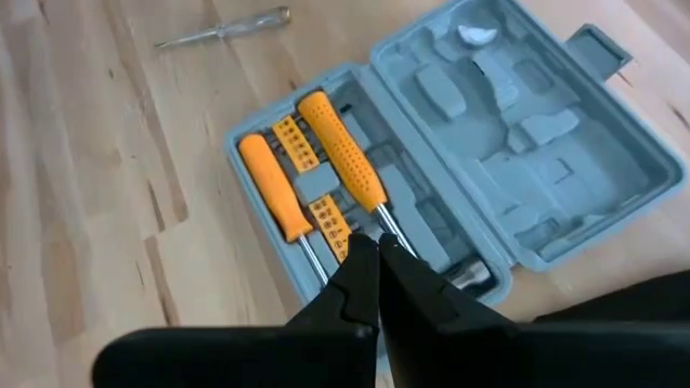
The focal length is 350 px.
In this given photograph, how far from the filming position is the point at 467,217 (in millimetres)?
223

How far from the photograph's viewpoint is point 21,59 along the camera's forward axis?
0.362m

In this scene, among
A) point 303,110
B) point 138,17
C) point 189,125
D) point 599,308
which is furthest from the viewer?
point 138,17

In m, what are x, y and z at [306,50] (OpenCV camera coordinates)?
(-0.035, -0.128, 0.314)

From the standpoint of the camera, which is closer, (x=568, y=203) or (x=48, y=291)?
(x=568, y=203)

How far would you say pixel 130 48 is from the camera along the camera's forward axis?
0.345m

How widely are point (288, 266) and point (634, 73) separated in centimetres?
29.3

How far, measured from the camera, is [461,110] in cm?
25.8

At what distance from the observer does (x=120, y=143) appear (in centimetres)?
31.3

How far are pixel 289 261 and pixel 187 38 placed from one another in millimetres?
250

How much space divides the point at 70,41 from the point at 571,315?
1.649ft

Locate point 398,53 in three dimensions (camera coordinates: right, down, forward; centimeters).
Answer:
(4.2, -11.2, 28.1)

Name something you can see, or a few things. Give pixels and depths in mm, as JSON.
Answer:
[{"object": "open tool case", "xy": [454, 152], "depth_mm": 249}]

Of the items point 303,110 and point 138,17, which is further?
point 138,17

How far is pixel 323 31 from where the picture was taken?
31.7 cm

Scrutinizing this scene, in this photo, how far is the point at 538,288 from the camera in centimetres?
23.0

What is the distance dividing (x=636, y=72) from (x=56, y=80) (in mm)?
513

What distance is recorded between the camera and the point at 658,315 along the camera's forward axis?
202 millimetres
